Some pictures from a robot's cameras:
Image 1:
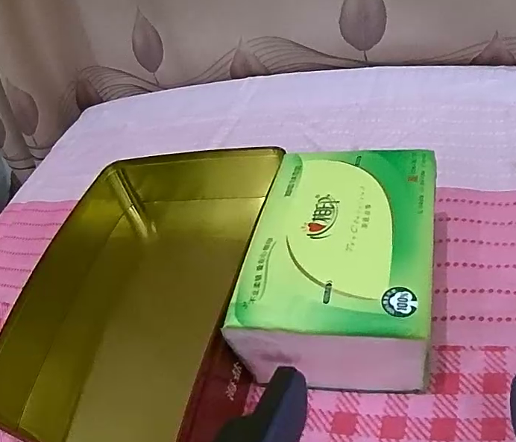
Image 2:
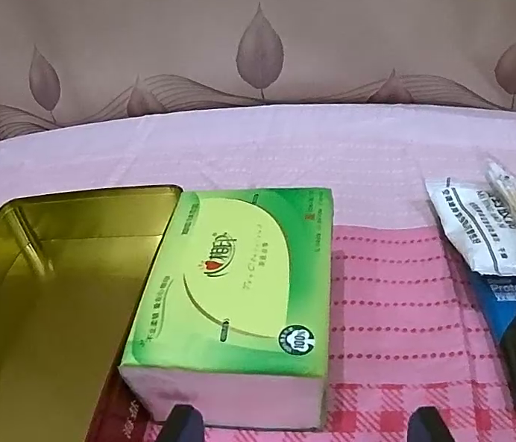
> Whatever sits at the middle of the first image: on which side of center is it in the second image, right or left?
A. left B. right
A
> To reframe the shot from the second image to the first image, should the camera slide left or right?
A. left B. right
A
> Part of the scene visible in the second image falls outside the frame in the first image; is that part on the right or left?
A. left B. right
B
